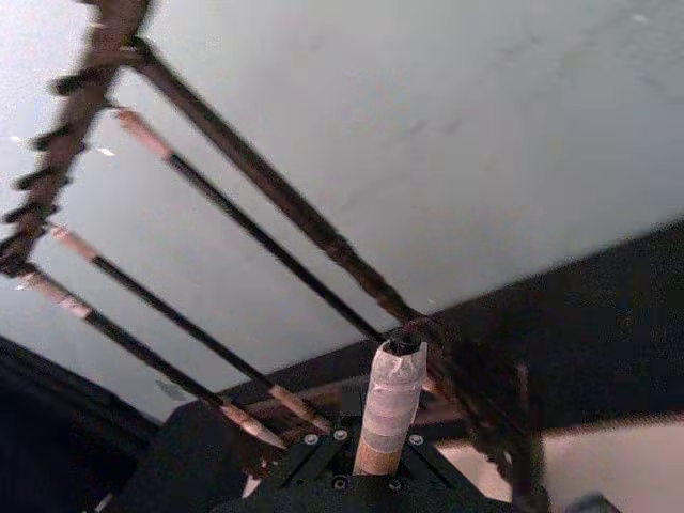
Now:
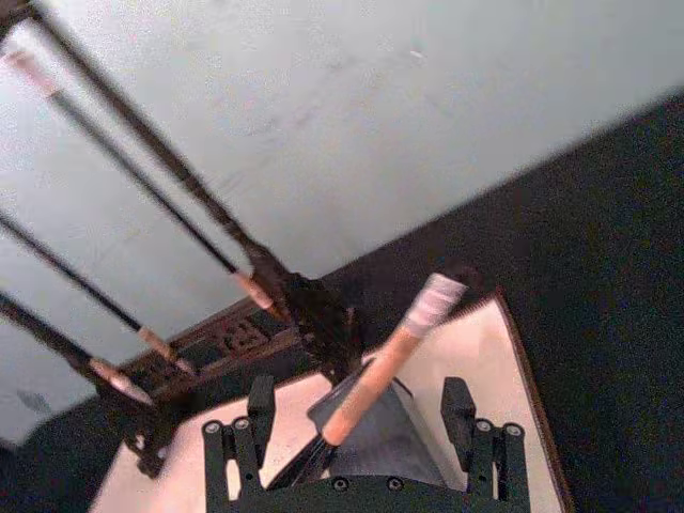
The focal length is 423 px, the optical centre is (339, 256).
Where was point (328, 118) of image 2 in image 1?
[493, 118]
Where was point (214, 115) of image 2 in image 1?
[345, 123]
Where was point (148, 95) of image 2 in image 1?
[268, 105]
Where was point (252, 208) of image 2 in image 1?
[387, 226]
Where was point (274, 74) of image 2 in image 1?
[423, 67]
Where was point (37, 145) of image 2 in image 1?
[159, 165]
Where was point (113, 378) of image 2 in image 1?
[245, 424]
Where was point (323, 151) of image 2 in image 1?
[482, 159]
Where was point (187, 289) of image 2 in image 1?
[311, 305]
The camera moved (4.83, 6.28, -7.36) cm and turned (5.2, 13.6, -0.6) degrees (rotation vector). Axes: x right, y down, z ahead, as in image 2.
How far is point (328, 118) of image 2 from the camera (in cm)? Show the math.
Same point in image 1: (493, 118)
Lens distortion: small
With the camera's turn undone = (493, 118) rotated by (-5.2, -13.6, 0.6) degrees = (385, 167)
Shift in x = 385 - 328 = 57 px
Pixels from centre = 385 - 339 = 46 px
Depth = (focal length * move right - pixels from centre * move ahead) / shift = (423 * 4.83 - 46 * (-7.36)) / 57 = (2043.09 - (-338.56)) / 57 = 2381.65 / 57 = 41.8 cm
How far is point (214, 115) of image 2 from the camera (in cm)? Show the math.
Same point in image 1: (345, 123)
Lens distortion: small
With the camera's turn undone = (345, 123) rotated by (-5.2, -13.6, 0.6) degrees = (245, 161)
Shift in y = 161 - 115 = 46 px
Pixels from centre = 161 - 256 = -95 px
Depth = (focal length * move down - pixels from centre * move ahead) / shift = (423 * 6.28 - (-95) * (-7.36)) / 46 = (2656.44 - 699.2) / 46 = 1957.24 / 46 = 42.5 cm
